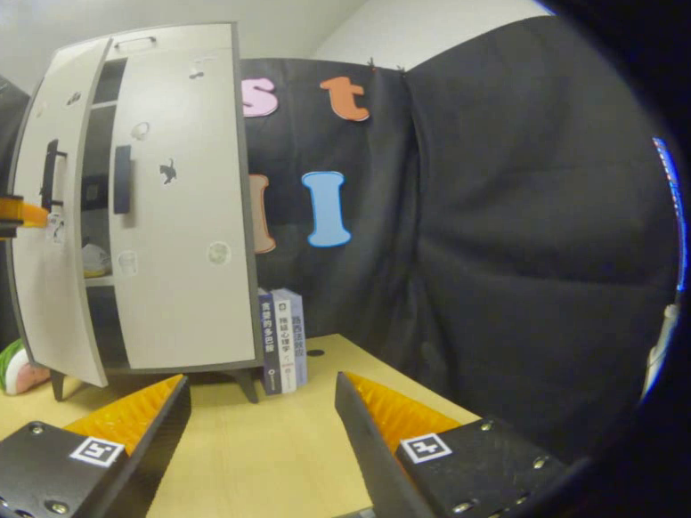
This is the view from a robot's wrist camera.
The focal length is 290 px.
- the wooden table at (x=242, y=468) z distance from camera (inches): 12
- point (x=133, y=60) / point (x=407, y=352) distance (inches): 61
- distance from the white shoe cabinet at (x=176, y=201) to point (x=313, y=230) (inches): 25
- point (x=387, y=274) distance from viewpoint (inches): 46
